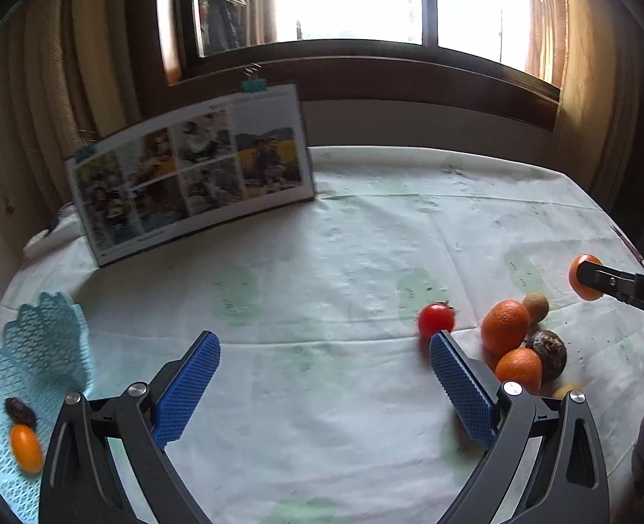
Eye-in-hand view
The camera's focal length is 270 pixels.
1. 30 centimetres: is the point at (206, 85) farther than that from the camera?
Yes
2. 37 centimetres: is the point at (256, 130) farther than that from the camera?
No
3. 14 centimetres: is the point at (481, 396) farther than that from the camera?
No
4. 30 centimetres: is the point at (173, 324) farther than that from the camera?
No
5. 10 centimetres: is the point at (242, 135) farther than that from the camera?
Yes
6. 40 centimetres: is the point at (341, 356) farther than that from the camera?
No
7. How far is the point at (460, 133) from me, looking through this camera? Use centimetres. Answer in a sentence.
The camera is separated from the point at (460, 133) by 58.8 centimetres.
